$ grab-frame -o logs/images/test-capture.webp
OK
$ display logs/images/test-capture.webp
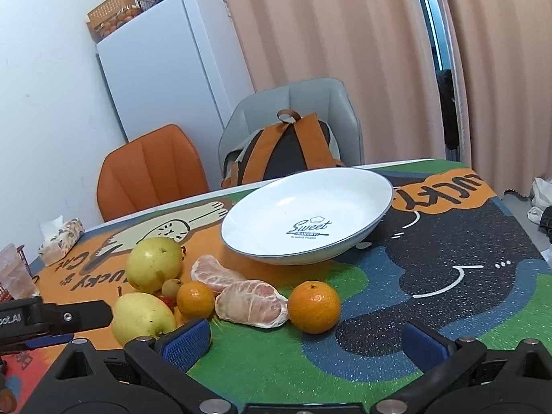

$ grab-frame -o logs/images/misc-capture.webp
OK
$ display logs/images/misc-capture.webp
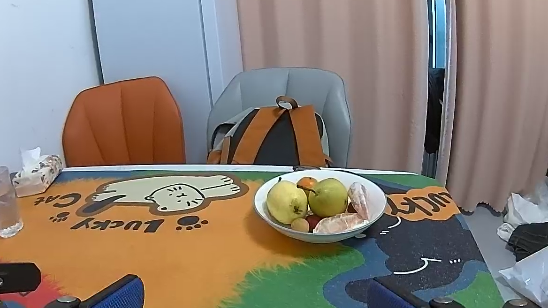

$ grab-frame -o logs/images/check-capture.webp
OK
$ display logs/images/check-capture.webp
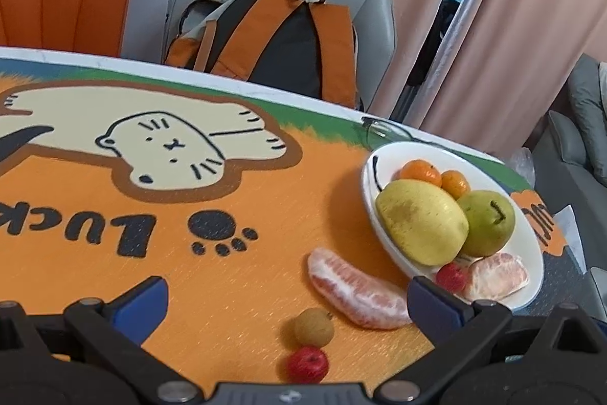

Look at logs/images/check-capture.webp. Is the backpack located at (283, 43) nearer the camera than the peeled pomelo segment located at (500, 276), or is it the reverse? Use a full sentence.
When the backpack located at (283, 43) and the peeled pomelo segment located at (500, 276) are compared by distance to the camera, the closer is the peeled pomelo segment.
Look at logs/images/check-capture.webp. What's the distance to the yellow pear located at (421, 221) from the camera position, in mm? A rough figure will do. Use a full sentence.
The yellow pear located at (421, 221) is at a depth of 276 mm.
